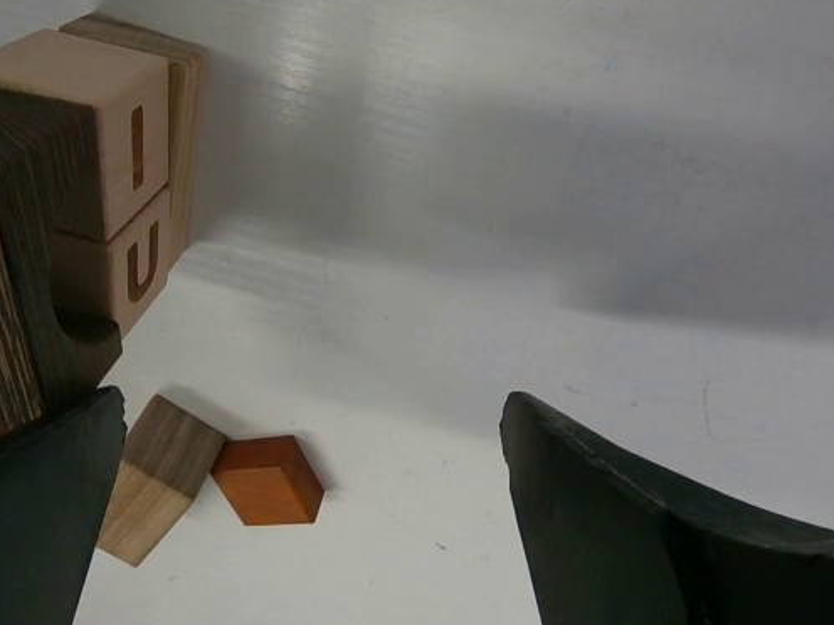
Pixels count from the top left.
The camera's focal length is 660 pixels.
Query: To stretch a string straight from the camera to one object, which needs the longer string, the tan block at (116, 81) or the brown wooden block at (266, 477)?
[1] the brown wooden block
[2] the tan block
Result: [1] the brown wooden block
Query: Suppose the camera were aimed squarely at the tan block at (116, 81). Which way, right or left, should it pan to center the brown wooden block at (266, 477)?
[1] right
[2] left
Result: [1] right
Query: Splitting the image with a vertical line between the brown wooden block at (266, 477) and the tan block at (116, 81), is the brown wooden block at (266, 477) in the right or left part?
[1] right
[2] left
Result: [1] right
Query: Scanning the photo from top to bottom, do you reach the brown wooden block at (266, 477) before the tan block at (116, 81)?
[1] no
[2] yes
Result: [1] no
